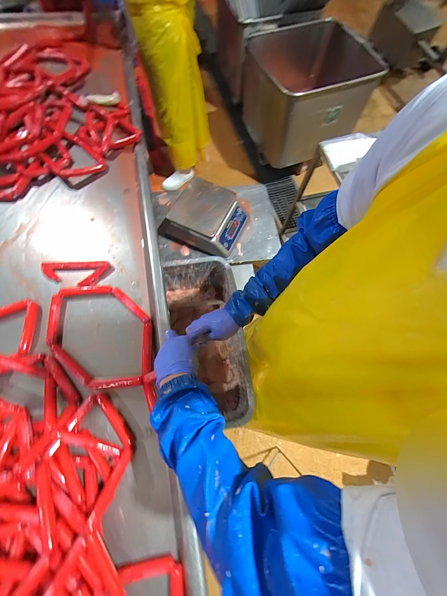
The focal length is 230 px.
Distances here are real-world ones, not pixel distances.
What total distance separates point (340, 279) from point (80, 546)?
2.044 feet

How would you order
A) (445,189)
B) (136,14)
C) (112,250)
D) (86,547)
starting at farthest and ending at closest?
1. (136,14)
2. (112,250)
3. (86,547)
4. (445,189)

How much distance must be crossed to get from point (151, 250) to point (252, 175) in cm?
155.0

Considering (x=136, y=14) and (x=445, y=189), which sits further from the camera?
(x=136, y=14)

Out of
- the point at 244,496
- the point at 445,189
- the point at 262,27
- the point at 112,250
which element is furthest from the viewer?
the point at 262,27

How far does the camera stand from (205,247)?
0.859 metres

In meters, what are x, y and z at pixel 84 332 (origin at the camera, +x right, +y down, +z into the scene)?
(-0.386, 0.095, 0.630)

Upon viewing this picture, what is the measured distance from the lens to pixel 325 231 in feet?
1.303

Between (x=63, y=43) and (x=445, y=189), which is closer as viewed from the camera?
(x=445, y=189)

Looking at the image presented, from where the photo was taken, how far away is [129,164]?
806 mm

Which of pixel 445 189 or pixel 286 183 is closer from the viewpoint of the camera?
pixel 445 189

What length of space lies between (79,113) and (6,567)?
131.2 cm

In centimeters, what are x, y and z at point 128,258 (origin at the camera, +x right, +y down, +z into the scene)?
(-29.0, -12.2, 69.8)

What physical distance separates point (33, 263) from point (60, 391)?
41.0 centimetres

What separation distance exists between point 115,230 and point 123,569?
0.813 meters

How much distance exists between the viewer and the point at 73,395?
55.2 cm

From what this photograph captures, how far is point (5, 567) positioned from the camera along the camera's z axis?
40.2 centimetres

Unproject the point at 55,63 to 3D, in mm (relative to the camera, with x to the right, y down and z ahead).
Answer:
(-778, -1083, 1053)

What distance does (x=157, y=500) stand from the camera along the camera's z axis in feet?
1.654

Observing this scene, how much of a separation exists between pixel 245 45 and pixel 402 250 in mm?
1967

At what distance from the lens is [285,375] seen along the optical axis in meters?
0.370

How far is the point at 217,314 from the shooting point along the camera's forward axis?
1.758 ft

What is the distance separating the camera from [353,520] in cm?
17.9
